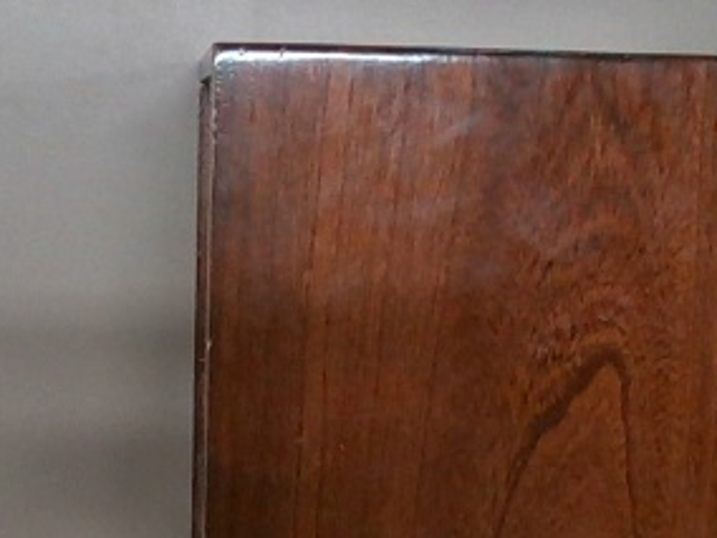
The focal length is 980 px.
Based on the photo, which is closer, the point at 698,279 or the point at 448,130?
the point at 448,130

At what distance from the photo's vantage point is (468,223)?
1.253ft

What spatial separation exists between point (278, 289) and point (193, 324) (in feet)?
0.711

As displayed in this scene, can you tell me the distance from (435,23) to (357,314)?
0.258 metres

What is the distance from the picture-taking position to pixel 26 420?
56.6 centimetres

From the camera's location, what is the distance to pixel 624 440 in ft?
1.345

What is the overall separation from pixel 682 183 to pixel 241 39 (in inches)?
10.48

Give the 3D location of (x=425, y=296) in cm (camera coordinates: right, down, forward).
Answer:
(2.4, 1.1, 38.3)

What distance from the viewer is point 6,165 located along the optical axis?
54.0 cm

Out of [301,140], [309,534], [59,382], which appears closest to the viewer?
[301,140]

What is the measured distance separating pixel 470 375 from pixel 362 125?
0.106 metres

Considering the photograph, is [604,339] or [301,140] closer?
[301,140]

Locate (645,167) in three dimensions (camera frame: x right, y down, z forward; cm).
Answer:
(10.6, -3.8, 39.2)

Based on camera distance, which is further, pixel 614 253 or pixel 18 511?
pixel 18 511

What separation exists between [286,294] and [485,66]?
0.112m

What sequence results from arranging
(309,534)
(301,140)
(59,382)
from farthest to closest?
(59,382) → (309,534) → (301,140)

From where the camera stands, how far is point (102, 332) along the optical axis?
56.6 centimetres

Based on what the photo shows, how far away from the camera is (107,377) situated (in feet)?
1.875

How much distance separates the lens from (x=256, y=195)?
364 mm

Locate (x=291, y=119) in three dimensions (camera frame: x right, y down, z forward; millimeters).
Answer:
(-25, -55, 362)

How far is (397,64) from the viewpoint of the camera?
367 mm

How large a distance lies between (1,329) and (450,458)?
11.60 inches

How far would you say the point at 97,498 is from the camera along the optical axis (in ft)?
1.910
